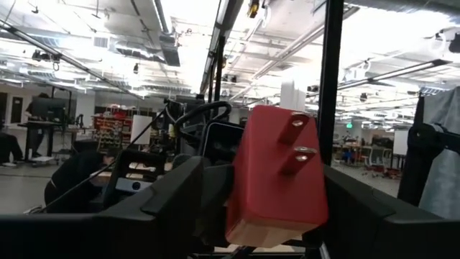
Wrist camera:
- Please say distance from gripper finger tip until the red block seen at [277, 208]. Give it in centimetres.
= 3.5
